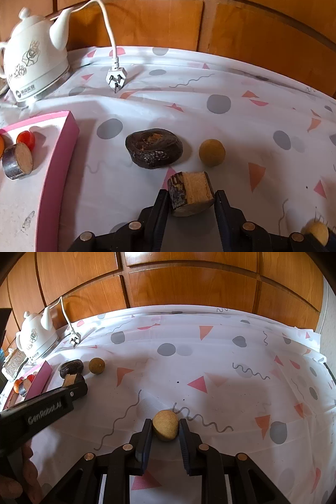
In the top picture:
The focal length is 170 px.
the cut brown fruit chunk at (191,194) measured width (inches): 1.1
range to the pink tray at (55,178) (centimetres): 9.9
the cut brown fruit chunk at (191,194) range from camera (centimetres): 10.4
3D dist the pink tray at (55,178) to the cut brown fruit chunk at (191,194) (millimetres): 110
